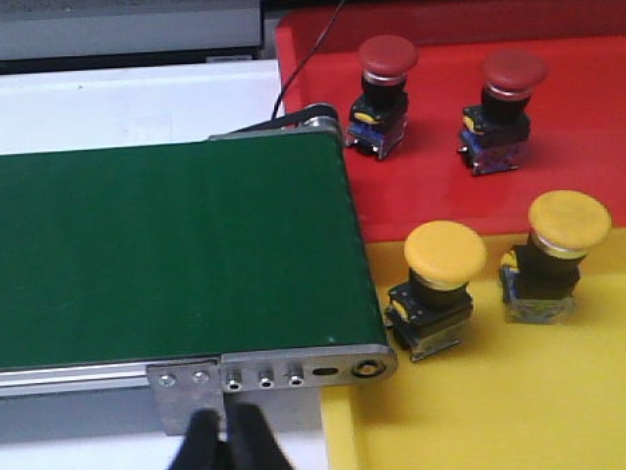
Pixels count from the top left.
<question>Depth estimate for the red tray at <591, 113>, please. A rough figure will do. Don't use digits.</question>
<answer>Nineteen inches</answer>
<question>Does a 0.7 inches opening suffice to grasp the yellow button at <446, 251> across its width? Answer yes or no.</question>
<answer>No</answer>
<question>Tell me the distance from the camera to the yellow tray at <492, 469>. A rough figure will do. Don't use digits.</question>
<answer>Thirteen inches</answer>
